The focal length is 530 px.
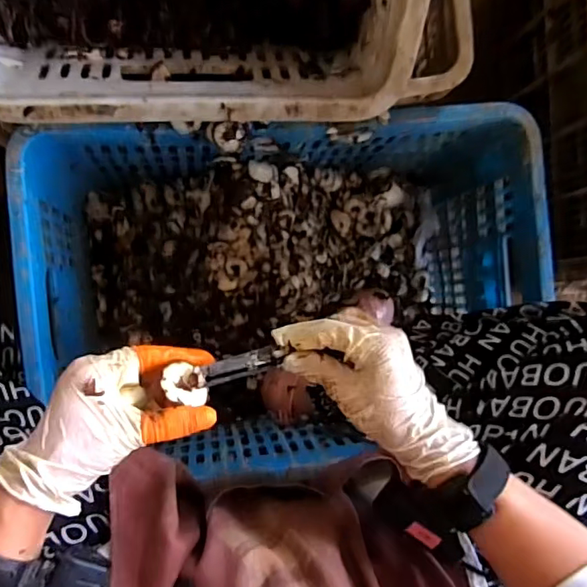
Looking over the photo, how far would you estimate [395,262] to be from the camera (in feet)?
2.50

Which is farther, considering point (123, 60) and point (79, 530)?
point (123, 60)

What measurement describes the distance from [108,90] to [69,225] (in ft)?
0.69

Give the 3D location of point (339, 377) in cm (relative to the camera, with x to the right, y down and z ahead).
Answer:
(3.3, 6.0, 37.9)

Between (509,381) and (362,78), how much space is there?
291mm

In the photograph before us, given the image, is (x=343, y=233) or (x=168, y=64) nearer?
(x=168, y=64)

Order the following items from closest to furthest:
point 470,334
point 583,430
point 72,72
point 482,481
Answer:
point 482,481 < point 583,430 < point 72,72 < point 470,334

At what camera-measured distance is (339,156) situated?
62.7cm

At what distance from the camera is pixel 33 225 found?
476mm

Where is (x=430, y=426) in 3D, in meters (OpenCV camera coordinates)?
(0.095, 0.092, 0.366)

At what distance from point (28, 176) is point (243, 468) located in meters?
0.33

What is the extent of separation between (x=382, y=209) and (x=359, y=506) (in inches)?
16.31

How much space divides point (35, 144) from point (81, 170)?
123 millimetres

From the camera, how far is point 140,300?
0.67 meters

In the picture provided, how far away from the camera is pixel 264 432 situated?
58.8cm

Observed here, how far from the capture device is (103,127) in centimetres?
48.1

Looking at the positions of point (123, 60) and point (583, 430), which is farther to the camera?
point (123, 60)

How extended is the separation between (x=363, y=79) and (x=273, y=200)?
0.611 feet

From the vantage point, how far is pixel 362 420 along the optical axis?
14.47 inches

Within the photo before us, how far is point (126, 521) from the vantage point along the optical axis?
0.41 meters

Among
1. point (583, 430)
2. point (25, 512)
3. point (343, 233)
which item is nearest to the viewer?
point (25, 512)

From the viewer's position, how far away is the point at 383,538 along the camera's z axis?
427 mm

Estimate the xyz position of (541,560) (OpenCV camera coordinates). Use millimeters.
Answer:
(155, 167, 326)
